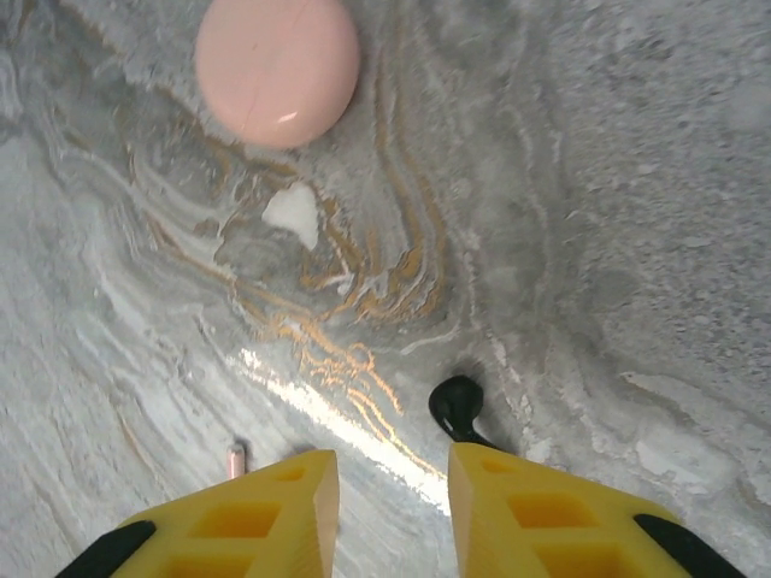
If the small black earbud at pixel 455,405 and the salmon-pink round disc at pixel 277,66 were accidentally swapped, on which side of the salmon-pink round disc at pixel 277,66 would the small black earbud at pixel 455,405 then be, left or right?
Answer: left
Were the small black earbud at pixel 455,405 swapped with the salmon-pink round disc at pixel 277,66, would the small black earbud at pixel 455,405 move toward the left side of the frame?
Answer: yes
If objects in the photo were listed from top to bottom, which of the salmon-pink round disc at pixel 277,66 or the small black earbud at pixel 455,405 would come earlier?
Answer: the salmon-pink round disc
